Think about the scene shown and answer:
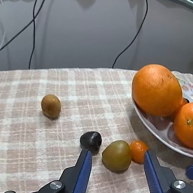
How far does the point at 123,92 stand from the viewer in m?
0.283

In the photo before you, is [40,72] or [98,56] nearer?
[40,72]

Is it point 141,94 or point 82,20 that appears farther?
point 82,20

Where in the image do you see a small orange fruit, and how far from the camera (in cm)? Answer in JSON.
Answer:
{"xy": [138, 151], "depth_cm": 17.7}

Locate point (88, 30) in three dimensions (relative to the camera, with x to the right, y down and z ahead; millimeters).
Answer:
(-26, -180, 419)

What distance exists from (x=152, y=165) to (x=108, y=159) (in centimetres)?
7.9

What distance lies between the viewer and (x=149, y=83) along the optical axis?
18.6 cm

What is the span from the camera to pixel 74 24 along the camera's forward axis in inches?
15.71

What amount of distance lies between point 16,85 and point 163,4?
42.8 cm

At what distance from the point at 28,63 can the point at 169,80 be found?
396mm

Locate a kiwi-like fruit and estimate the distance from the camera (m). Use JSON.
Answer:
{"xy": [50, 105], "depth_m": 0.202}

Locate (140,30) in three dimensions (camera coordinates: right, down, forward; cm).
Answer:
(12.4, -20.0, 44.7)

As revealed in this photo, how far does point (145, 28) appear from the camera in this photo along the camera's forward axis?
0.444 m

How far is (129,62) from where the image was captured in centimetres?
52.2

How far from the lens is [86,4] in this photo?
36.7 centimetres

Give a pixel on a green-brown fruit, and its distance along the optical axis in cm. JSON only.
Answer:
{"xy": [116, 155], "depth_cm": 16.1}

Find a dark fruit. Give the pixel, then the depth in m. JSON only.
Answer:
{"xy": [90, 140], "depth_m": 0.178}

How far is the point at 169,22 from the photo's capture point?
43.6cm

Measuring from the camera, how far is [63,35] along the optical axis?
0.413 m

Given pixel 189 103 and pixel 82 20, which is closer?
pixel 189 103

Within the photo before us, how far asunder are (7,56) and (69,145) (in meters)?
0.359
